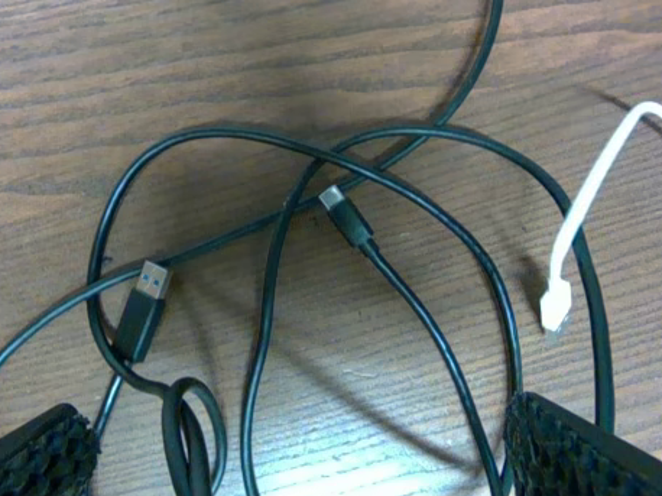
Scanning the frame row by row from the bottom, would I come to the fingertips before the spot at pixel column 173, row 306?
yes
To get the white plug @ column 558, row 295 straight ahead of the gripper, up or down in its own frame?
down
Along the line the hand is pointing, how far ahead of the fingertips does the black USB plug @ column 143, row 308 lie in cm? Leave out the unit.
8.5
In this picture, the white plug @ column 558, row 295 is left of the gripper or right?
right
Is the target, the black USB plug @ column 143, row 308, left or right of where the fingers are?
left
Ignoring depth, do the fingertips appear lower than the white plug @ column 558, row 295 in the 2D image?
yes
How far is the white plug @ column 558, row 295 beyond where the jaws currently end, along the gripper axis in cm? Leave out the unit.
10.0
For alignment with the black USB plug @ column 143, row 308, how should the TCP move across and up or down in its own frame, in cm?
5.8 to the left, then 2.5 down
